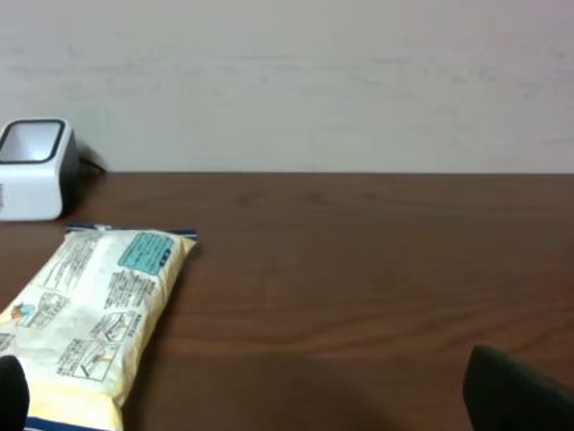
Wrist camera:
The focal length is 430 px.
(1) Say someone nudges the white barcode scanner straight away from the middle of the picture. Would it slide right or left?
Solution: left
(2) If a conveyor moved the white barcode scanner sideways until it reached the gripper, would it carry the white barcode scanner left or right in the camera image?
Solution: right
